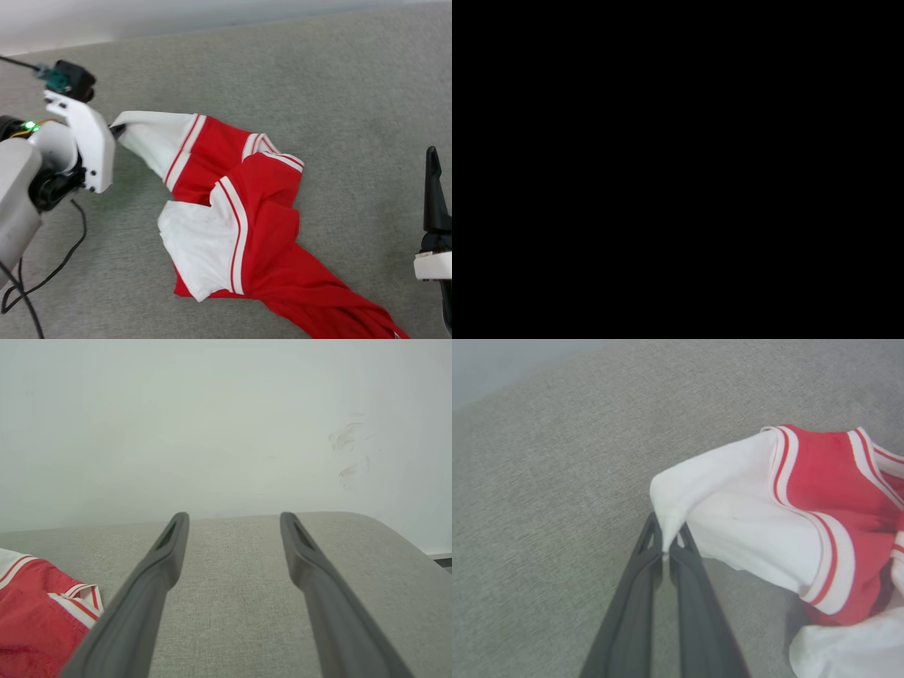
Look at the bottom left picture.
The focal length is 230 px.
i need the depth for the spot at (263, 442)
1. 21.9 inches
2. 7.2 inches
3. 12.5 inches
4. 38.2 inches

1

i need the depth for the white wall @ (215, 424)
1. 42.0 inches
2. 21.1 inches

2

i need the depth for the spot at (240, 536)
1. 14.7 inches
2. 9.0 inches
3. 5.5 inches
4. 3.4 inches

1

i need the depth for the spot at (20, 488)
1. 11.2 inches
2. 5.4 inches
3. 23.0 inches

3

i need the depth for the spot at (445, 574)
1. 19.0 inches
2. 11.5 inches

2

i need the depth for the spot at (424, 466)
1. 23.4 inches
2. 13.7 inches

1

